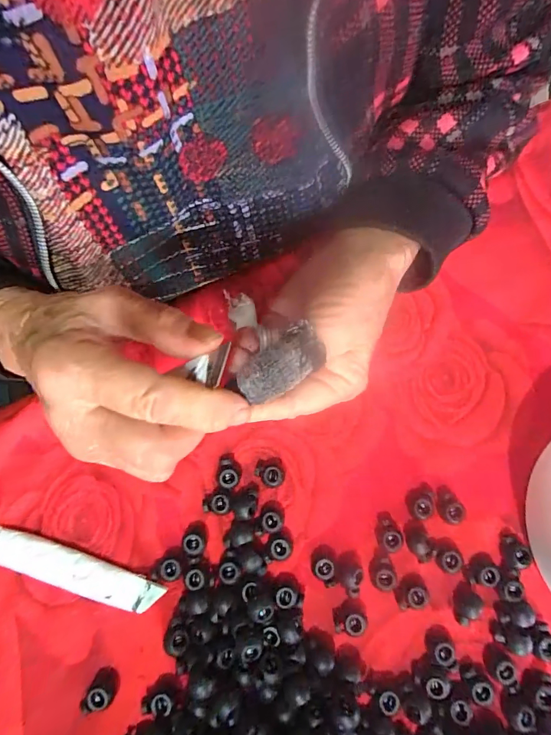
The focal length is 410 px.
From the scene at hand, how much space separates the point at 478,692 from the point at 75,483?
0.266 m

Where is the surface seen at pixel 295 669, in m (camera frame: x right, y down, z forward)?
(0.012, 0.171, 0.229)

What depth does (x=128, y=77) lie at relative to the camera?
5.99 inches

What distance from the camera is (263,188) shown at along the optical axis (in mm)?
226

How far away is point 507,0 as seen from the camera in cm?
20.3

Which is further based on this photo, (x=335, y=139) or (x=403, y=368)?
(x=403, y=368)

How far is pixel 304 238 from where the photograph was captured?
0.267 m

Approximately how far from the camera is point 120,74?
15.1 centimetres

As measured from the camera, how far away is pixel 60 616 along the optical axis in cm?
24.2

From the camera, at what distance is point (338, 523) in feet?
0.859

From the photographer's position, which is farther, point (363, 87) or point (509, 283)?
point (509, 283)

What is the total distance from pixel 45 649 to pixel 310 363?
23.0cm

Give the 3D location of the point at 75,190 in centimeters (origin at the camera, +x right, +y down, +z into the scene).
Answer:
(-9.2, -8.1, 18.7)

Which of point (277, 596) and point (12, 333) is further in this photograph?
point (277, 596)

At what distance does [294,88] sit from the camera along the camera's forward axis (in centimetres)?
18.1

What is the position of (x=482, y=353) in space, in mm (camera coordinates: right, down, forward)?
(145, -10, 287)

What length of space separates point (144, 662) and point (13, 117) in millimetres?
280

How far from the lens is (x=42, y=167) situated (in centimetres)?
17.0

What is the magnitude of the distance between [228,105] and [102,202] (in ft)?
0.245

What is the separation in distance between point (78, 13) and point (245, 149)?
0.085 meters

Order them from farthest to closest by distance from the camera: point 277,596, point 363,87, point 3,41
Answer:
1. point 277,596
2. point 363,87
3. point 3,41

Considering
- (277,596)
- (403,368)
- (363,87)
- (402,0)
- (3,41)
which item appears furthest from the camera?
(403,368)

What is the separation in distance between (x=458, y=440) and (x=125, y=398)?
216 millimetres
